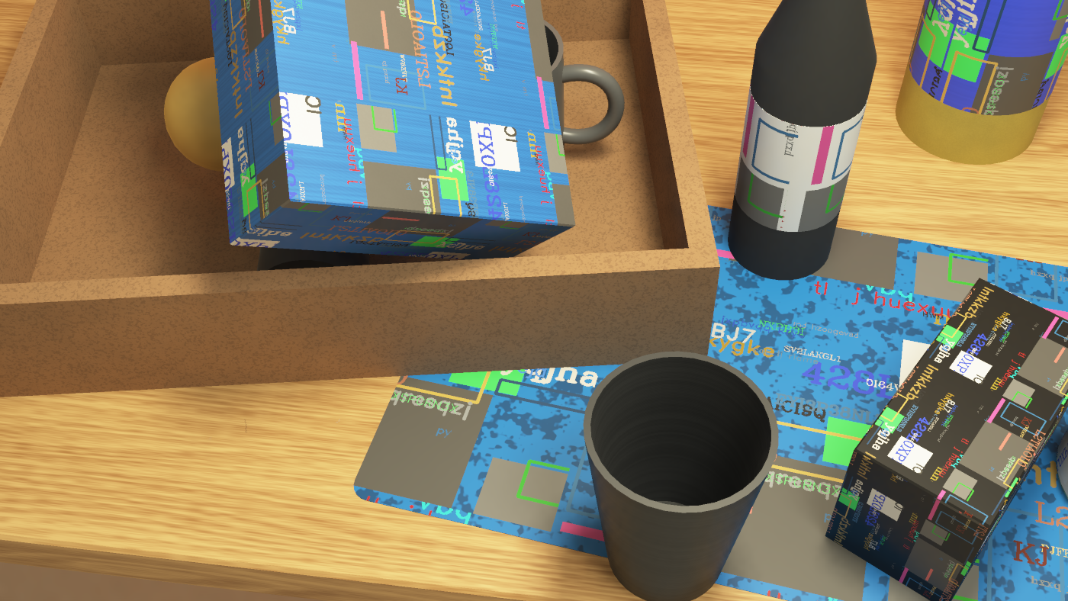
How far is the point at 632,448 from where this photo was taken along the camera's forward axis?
0.526m

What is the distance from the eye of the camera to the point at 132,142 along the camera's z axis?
0.748 meters

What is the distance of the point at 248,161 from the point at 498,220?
11.8 cm

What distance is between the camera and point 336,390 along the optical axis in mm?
615

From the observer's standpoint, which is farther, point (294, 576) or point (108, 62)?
point (108, 62)

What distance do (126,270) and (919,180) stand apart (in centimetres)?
48.5

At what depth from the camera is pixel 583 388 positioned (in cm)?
61.1

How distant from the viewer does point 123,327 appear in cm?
57.8

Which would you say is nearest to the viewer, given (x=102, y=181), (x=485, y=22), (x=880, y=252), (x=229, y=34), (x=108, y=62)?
(x=229, y=34)

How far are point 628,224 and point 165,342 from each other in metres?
0.274

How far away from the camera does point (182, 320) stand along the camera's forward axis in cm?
57.6

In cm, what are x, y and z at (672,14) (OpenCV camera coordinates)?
(10.1, -20.8, 82.9)

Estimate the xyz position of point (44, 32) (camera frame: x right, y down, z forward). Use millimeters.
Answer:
(-304, -167, 708)

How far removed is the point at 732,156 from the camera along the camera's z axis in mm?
728

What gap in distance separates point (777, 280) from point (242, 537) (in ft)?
1.071

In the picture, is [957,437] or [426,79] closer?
[957,437]

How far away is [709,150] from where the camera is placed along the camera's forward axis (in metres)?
0.732
